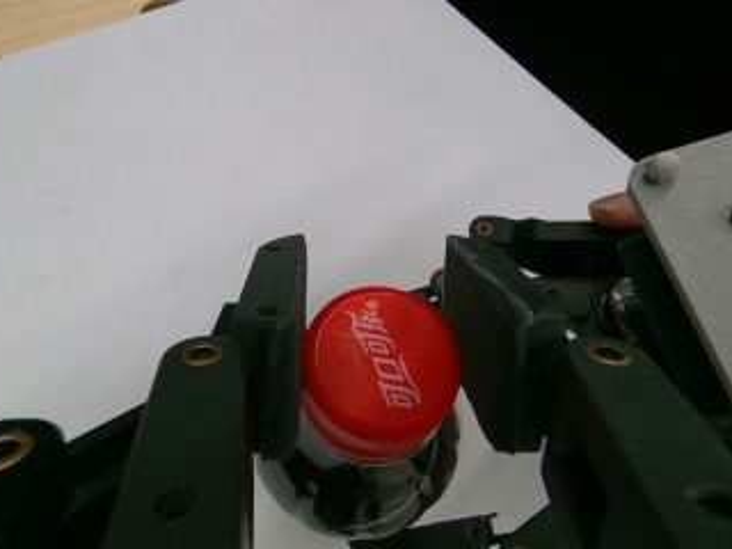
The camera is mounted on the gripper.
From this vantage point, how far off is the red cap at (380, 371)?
92 millimeters.

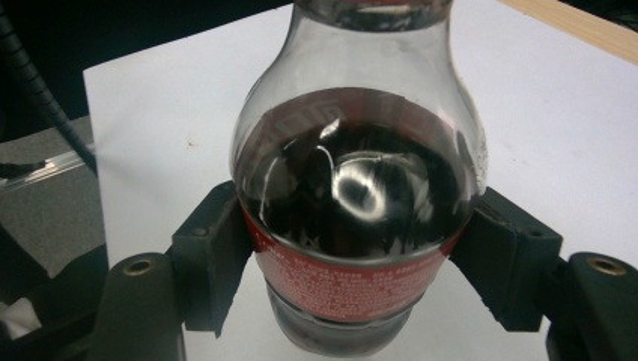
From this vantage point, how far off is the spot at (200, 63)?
370 millimeters.

